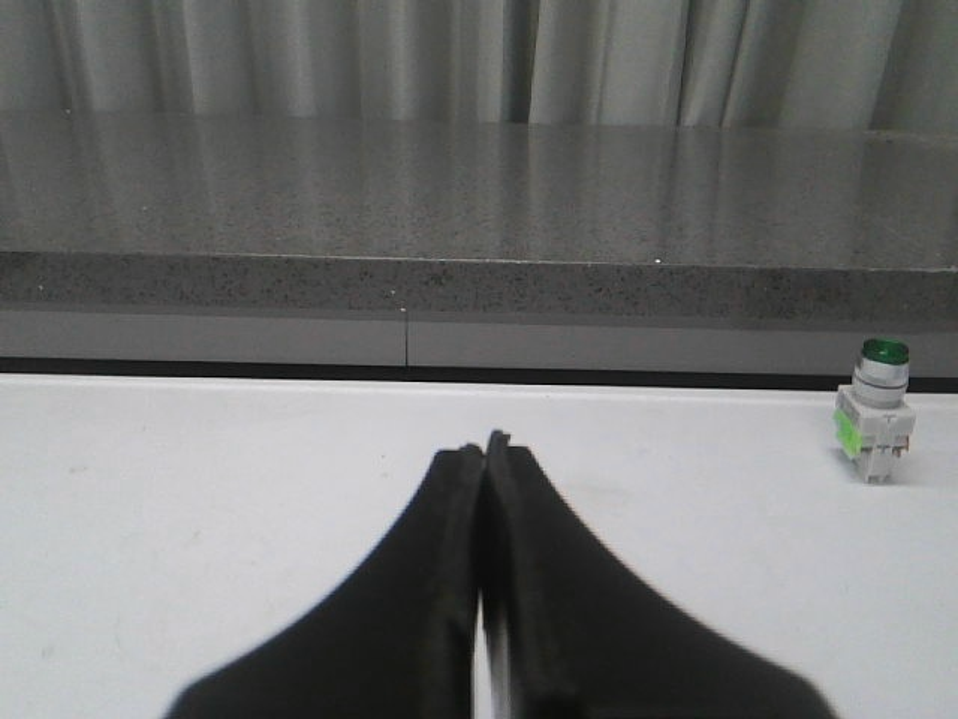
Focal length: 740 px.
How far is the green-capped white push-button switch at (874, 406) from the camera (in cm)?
44.8
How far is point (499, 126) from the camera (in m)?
1.03
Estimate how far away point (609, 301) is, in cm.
50.6
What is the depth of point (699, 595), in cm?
35.2
